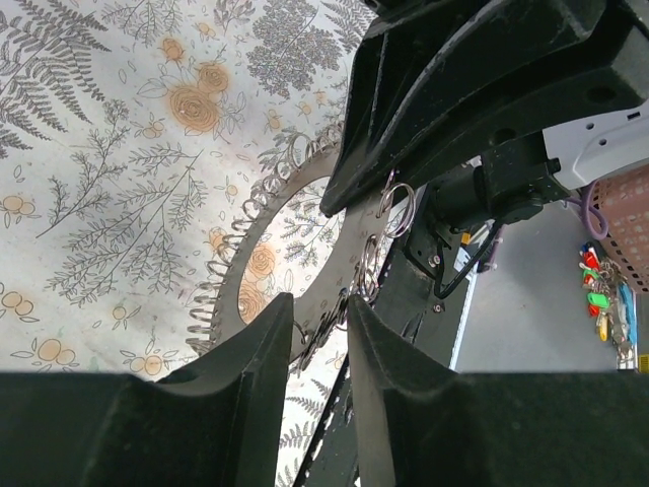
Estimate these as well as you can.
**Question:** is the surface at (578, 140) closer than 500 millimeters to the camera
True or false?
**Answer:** True

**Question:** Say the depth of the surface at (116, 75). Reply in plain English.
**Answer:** Roughly 304 millimeters.

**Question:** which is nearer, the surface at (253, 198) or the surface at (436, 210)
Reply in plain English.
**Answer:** It's the surface at (253, 198).

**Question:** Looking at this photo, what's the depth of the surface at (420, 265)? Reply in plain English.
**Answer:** 438 millimeters, roughly.

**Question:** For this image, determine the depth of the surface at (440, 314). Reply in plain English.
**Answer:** The surface at (440, 314) sits about 439 millimeters away.

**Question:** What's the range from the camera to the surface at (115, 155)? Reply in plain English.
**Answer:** Around 288 millimeters.

